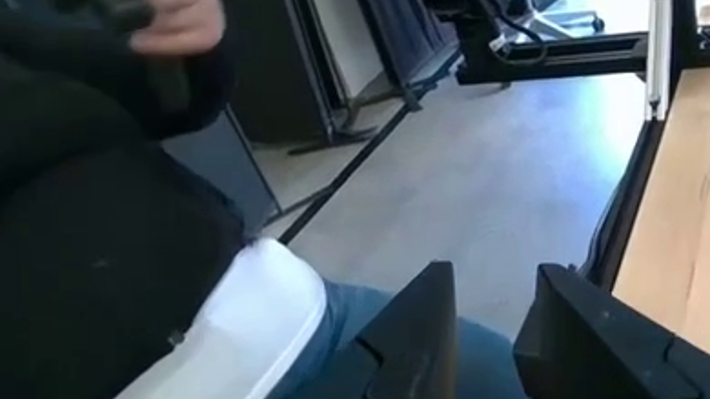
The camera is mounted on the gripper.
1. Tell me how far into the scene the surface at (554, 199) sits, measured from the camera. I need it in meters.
1.917 m.
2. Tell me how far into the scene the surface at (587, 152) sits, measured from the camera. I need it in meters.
2.063 m.
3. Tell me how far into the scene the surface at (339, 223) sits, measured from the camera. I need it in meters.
2.309 m.
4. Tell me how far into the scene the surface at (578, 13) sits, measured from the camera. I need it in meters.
3.015 m.
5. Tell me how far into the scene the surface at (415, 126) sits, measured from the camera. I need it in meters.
2.785 m.
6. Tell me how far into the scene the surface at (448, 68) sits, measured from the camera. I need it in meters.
3.226 m.
